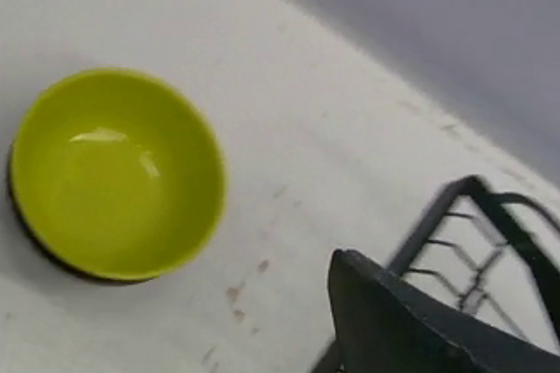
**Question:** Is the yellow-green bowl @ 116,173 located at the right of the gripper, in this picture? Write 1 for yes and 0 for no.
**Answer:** 0

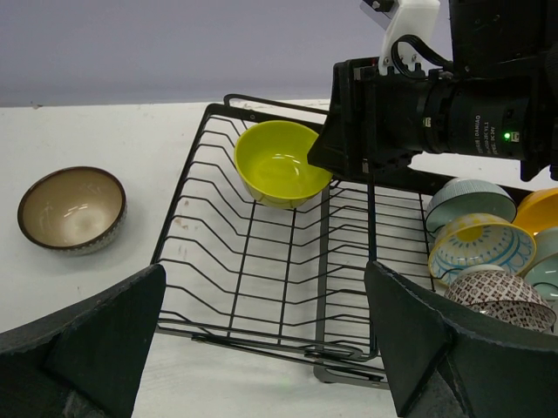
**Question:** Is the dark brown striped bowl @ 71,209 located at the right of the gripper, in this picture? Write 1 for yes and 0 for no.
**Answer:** 0

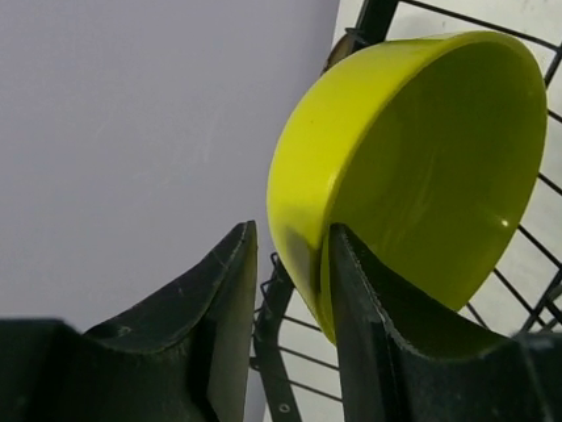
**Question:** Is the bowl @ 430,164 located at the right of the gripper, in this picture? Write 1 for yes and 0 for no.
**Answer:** 1

